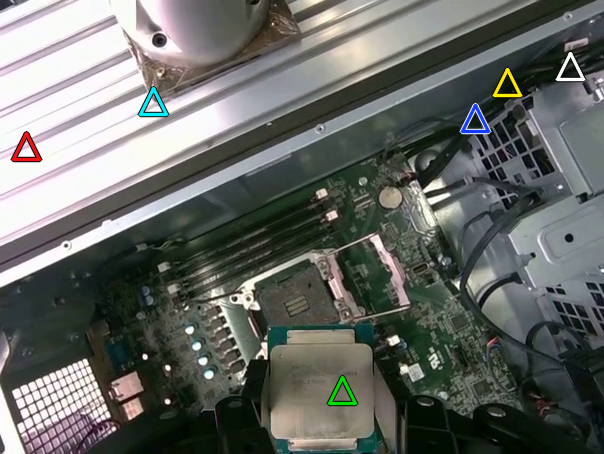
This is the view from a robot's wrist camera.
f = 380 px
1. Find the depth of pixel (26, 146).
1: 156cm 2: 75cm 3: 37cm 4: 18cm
3
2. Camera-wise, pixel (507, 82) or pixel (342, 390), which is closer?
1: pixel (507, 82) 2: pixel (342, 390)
2
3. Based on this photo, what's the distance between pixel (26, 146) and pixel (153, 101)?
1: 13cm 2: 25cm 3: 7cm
1
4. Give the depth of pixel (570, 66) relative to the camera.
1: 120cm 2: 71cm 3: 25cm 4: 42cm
3
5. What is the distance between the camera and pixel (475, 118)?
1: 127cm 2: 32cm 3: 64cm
2
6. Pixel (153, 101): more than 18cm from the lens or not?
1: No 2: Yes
2
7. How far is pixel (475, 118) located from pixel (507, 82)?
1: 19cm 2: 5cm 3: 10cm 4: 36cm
2
